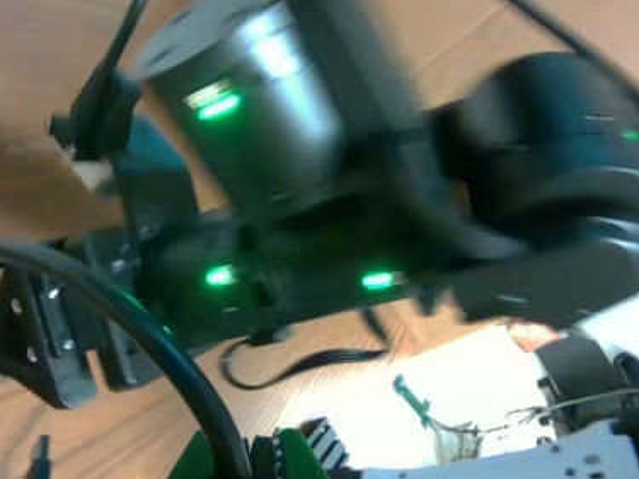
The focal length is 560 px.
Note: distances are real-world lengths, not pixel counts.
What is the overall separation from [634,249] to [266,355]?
56.7 centimetres

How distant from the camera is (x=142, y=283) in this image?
222mm

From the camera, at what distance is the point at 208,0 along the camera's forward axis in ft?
0.547

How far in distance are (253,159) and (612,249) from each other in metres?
0.096

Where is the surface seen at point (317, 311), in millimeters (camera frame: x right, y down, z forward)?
(-1, 26, 197)

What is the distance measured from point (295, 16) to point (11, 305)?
16.4cm

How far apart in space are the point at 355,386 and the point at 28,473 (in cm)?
49.4

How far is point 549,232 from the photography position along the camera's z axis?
15.7cm

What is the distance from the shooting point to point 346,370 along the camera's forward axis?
0.801 meters

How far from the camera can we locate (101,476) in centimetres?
44.4

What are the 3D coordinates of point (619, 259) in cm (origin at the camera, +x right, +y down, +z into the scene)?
(7.6, 0.6, 15.2)

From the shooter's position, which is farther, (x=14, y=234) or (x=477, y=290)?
(x=14, y=234)

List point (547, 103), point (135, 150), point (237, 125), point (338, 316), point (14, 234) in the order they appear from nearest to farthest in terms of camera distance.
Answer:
point (237, 125) → point (547, 103) → point (135, 150) → point (14, 234) → point (338, 316)

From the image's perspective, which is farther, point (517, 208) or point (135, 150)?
point (135, 150)

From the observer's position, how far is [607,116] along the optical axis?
0.170 m

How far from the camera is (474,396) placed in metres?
1.078

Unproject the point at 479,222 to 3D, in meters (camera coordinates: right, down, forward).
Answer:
(0.047, -0.005, 0.173)

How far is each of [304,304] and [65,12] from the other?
67.2 cm

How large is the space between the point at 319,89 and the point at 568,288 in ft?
0.283

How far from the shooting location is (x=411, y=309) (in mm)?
989

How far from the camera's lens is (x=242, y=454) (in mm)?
78

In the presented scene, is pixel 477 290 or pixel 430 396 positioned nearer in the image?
pixel 477 290

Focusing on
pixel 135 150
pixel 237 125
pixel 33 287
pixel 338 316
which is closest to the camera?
pixel 237 125
